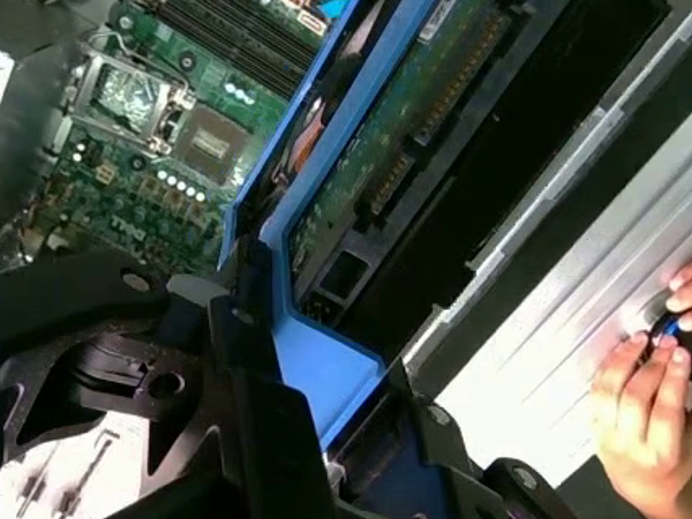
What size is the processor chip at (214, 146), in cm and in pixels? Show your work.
Physical size ≈ 4.2 cm
Edge pixels: (182, 128), (237, 159)
Apparent size = √((237 − 182)² + (159 − 128)²) = 63 px
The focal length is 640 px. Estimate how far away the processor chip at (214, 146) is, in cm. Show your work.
Distance from the camera = focal length × physical size ÷ apparent size = 640 × 4.2 ÷ 63 = 42.7 cm
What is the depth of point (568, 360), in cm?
53.2
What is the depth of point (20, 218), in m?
0.450
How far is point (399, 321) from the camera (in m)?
0.136
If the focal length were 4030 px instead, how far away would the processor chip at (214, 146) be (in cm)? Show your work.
Distance from the camera = focal length × physical size ÷ apparent size = 4030 × 4.2 ÷ 63 = 268.7 cm
